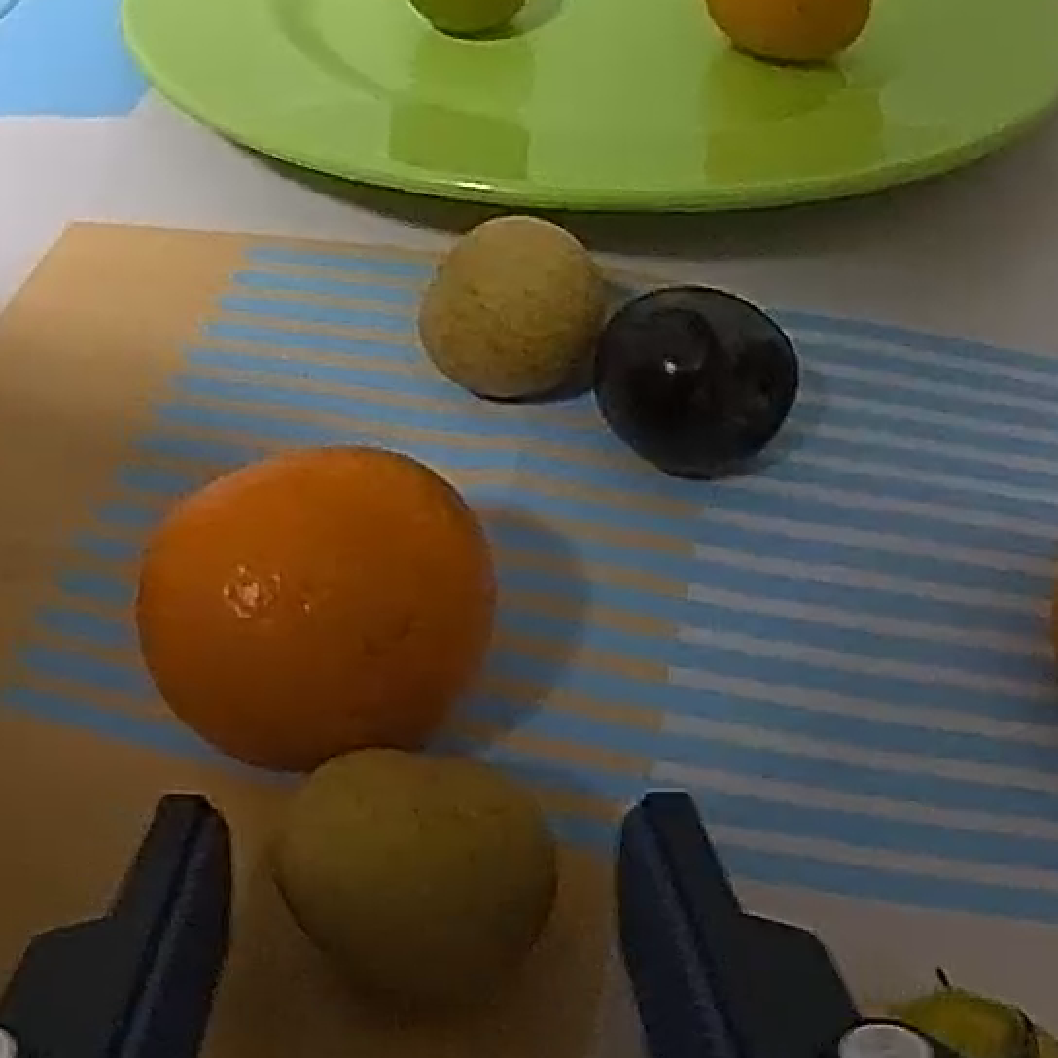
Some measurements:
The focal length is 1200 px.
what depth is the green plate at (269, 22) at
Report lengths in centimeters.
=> 24.5 cm
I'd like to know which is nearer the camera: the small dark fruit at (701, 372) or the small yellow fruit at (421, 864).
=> the small yellow fruit
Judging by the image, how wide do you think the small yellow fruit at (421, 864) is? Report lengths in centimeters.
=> 2.8 cm
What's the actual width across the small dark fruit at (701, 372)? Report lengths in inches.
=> 1.1 in
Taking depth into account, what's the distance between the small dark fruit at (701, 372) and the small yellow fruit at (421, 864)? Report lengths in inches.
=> 3.0 in
